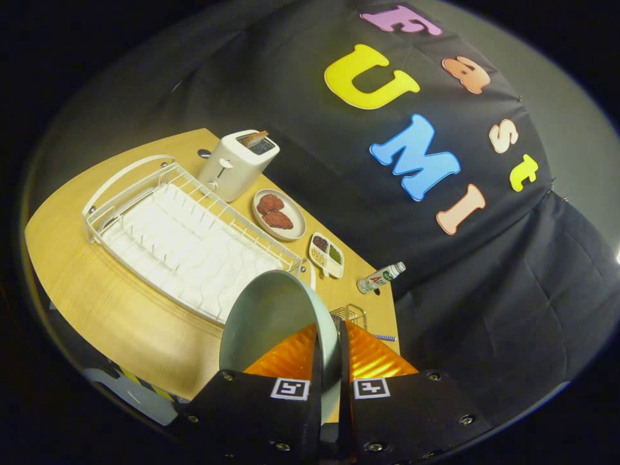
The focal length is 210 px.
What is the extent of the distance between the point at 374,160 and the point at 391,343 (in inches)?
32.02

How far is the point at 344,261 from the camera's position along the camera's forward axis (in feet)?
2.688

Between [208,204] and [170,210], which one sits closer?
[170,210]

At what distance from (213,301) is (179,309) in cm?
7.5

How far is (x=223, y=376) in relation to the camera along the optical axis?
63 mm

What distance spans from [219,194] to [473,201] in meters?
1.098

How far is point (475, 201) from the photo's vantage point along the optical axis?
0.825 m

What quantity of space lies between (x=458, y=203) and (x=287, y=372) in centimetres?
109.5

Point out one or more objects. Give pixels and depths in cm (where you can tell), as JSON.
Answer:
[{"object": "counter", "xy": [110, 309]}, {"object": "white toaster", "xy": [236, 165], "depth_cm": 44.8}, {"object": "small wire basket", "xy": [352, 316]}, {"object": "plate", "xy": [268, 316]}, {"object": "white dish rack", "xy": [174, 232], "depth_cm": 39.5}, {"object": "small bottle", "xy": [380, 278], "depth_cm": 67.0}]

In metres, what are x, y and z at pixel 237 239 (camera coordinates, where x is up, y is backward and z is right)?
(-0.020, -0.510, -0.181)

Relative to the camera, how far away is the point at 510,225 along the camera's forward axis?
81.9cm

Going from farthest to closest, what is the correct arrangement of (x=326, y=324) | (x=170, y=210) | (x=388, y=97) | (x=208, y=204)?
(x=388, y=97)
(x=208, y=204)
(x=170, y=210)
(x=326, y=324)

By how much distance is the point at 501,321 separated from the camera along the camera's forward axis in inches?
23.92

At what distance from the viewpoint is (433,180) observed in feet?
2.667

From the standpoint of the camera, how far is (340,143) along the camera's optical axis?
0.770 m

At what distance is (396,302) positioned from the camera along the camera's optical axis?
113.2cm

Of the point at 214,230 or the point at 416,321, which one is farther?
the point at 416,321

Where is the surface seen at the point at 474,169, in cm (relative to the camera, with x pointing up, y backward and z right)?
(36.2, -74.3, 76.6)
